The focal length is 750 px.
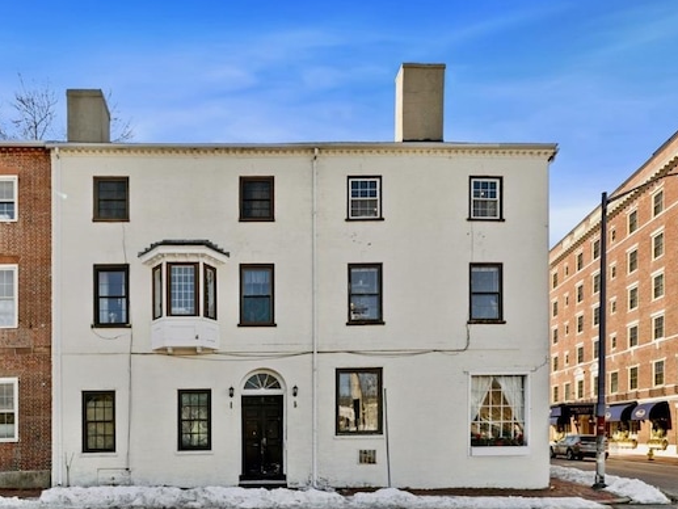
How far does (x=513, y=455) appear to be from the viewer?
22.1 m

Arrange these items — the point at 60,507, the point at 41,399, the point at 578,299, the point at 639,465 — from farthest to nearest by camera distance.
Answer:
the point at 578,299, the point at 639,465, the point at 41,399, the point at 60,507

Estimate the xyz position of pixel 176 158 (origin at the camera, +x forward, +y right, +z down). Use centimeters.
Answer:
(2291, -493, -292)

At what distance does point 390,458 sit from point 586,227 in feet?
178

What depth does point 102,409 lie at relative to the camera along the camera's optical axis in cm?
2232

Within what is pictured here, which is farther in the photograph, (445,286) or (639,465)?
(639,465)

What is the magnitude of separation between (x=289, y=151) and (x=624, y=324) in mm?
47788

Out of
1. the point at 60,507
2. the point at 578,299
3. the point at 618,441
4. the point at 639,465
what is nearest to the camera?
the point at 60,507

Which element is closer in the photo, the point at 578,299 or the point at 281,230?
the point at 281,230

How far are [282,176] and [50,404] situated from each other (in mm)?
9594

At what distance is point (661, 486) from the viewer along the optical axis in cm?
2503

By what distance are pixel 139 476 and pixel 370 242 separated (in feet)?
31.4

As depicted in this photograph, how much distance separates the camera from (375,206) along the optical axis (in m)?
22.9

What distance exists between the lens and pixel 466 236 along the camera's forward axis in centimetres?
2278

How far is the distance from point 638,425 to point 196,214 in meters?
45.5

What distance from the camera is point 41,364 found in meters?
22.5

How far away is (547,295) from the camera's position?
22539mm

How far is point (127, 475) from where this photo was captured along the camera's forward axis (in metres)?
22.0

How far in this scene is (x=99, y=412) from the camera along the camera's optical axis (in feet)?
73.2

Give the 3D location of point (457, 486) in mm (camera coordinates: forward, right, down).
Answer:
(21971, 3437, 6737)

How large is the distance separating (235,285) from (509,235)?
331 inches

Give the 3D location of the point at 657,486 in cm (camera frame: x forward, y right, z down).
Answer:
(2503, 1062, 771)

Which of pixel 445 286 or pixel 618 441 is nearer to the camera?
pixel 445 286
